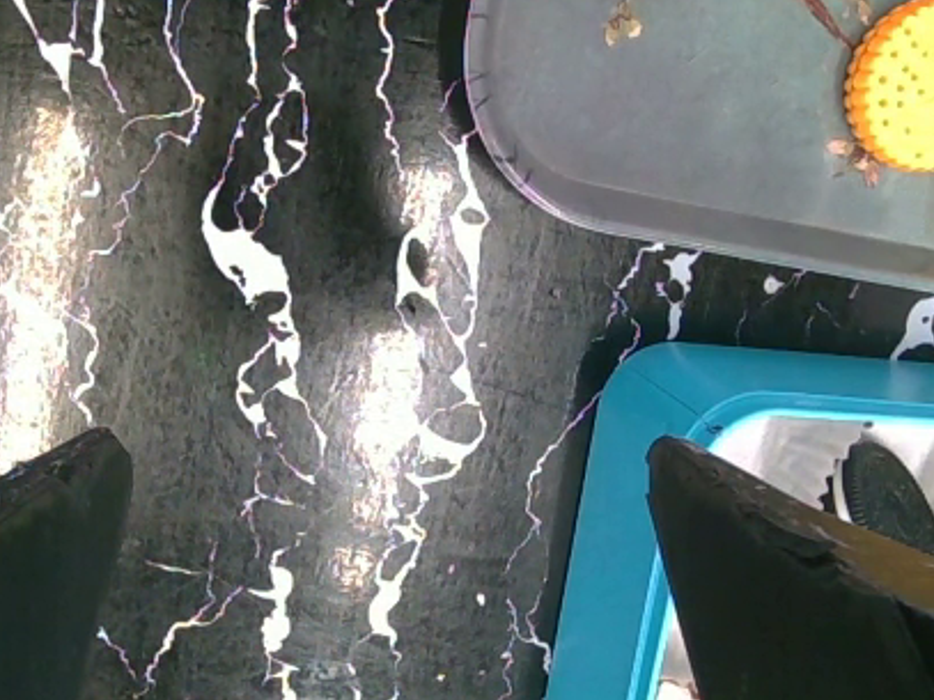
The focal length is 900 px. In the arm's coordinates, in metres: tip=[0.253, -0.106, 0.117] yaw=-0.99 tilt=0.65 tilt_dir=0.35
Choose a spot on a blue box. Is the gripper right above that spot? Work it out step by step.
Blue box: at (609, 581)
Going straight down, the gripper lands at: (332, 317)
Gap right in the picture ≈ 0.076 m
Gap up in the picture ≈ -0.072 m
Picture right, in the arm's axes = (cos(yaw), sin(yaw)) = (cos(-0.99), sin(-0.99)) = (0.549, -0.836)
Picture up, in the arm's axes = (-sin(yaw), cos(yaw)) = (0.836, 0.549)
Move = gap right × picture right + gap up × picture up = 0.076 × (0.549, -0.836) + (-0.072) × (0.836, 0.549) = (-0.018, -0.103) m
Goal = tip + move = (0.253, -0.106) + (-0.018, -0.103) = (0.235, -0.209) m
Distance to move = √((-0.018)² + (-0.103)²) = 0.105 m
Lined up (within 0.02 m)? 0.105 ≥ 0.02, so no
